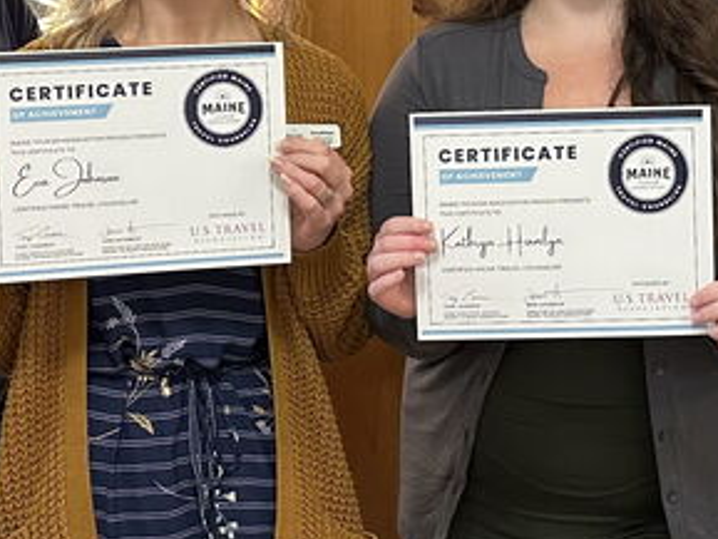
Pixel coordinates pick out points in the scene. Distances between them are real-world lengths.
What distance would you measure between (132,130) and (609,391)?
1.98 feet

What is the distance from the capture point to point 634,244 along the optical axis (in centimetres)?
167

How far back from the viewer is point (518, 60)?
1792 millimetres

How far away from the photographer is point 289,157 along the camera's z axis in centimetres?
169

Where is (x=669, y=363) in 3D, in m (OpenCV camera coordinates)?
(0.35, 0.11, 1.75)

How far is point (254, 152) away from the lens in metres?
1.70

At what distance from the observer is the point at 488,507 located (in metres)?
1.84

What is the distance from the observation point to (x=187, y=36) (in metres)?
1.81

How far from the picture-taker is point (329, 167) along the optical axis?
1.71m

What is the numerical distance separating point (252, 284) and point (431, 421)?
10.6 inches

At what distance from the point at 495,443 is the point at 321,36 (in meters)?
0.80

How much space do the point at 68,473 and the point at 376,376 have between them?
2.61ft

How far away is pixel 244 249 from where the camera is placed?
1691 mm

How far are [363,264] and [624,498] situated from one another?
40cm

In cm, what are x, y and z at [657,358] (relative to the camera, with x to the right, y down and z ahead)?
(33, 10, 175)

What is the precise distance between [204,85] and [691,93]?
540 mm

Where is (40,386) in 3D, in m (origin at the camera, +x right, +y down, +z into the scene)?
(-0.35, 0.13, 1.74)

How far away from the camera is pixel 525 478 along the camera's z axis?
1800 millimetres
